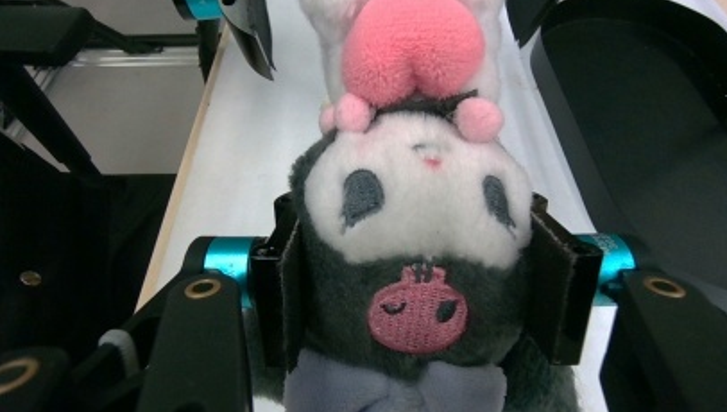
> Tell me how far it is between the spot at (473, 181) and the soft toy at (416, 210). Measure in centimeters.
1.2 cm
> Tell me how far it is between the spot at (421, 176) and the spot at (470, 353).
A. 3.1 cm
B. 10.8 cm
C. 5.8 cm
A
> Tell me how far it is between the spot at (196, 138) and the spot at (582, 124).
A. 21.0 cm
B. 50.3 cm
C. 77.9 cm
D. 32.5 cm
D
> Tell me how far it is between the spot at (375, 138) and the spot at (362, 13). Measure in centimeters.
2.2 cm
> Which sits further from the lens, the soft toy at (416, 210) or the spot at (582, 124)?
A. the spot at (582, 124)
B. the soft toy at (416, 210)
A
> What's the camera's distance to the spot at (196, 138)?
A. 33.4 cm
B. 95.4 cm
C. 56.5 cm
A
